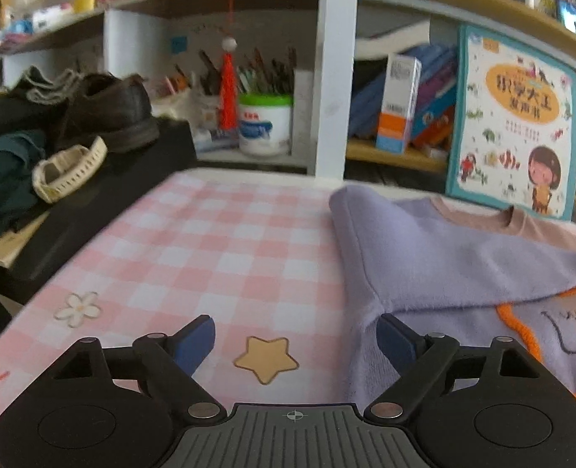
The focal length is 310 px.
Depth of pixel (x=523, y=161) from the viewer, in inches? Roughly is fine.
approximately 14 in

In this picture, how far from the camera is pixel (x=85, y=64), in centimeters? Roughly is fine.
approximately 66 cm

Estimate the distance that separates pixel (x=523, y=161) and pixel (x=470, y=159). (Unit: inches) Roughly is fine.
approximately 4 in

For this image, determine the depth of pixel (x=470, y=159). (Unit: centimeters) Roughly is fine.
approximately 38 cm

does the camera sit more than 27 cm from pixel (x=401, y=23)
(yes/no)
yes

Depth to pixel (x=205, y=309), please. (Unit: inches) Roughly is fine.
approximately 8 in

